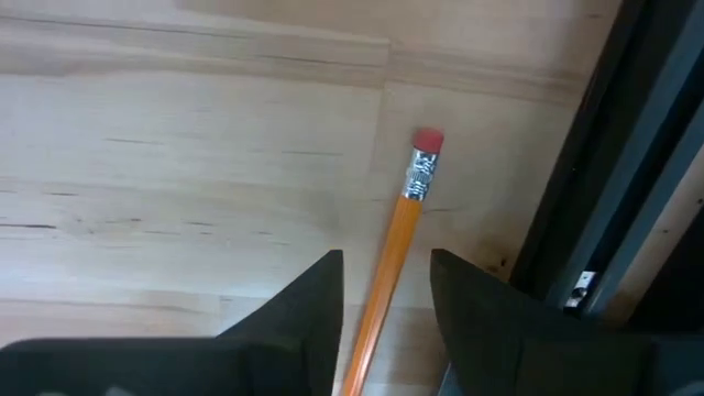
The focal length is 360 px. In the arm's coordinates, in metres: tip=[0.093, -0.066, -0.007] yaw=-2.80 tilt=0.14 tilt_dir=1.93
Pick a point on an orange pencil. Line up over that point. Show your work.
Orange pencil: at (429, 136)
Spot straight below the gripper: (387, 242)
Gap right in the picture: about 0.010 m
Gap up in the picture: about 0.036 m
Picture right, in the arm's axes = (cos(yaw), sin(yaw)) = (cos(-2.80), sin(-2.80)) = (-0.942, -0.335)
Picture up, in the arm's axes = (-sin(yaw), cos(yaw)) = (0.335, -0.942)
Move = gap right * picture right + gap up * picture up = 0.010 * (-0.942, -0.335) + 0.036 * (0.335, -0.942) = (0.003, -0.037) m
New position = tip + move = (0.093, -0.066) + (0.003, -0.037) = (0.096, -0.103) m
Distance to move = sqrt(0.003^2 + (-0.037)^2) = 0.037 m
Already lined up (within 0.02 m)? 0.037 >= 0.02, so no
